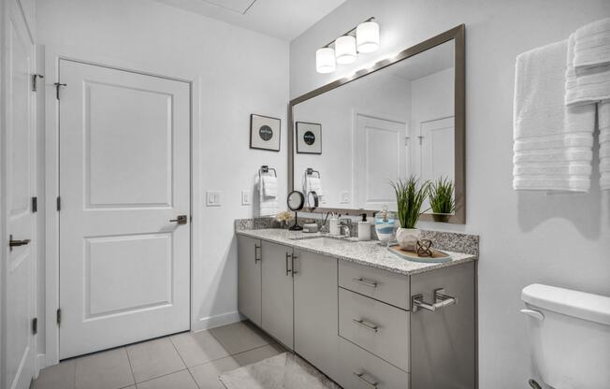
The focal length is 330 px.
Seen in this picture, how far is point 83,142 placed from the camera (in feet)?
6.91

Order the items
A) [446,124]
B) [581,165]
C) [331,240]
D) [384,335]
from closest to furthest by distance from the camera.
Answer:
[581,165] → [384,335] → [446,124] → [331,240]

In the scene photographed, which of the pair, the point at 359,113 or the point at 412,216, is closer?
the point at 412,216

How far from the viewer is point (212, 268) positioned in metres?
2.60

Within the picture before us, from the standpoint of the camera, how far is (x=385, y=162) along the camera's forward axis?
2068mm

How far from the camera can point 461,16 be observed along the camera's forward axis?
166 centimetres

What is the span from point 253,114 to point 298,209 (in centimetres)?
90

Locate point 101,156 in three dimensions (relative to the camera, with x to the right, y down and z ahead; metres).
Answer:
(-1.35, -0.25, 2.16)

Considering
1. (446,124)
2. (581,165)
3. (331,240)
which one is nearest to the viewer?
(581,165)

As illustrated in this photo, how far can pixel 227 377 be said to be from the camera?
1.87 metres

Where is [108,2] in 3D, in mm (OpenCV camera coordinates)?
(-1316, -1285, 2186)

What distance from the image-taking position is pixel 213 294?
261 cm

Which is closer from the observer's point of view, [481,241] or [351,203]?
[481,241]

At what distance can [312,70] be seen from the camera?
274 centimetres

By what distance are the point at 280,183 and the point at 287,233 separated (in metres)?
0.55

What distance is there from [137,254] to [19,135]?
1029 millimetres

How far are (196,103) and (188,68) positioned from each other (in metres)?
0.26

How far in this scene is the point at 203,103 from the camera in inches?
99.9

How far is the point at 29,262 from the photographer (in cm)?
179

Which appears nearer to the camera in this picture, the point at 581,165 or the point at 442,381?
the point at 581,165

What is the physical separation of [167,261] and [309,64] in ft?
6.38

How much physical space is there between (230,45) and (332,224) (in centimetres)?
168

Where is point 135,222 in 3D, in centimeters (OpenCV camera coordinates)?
(-118, 19, 228)
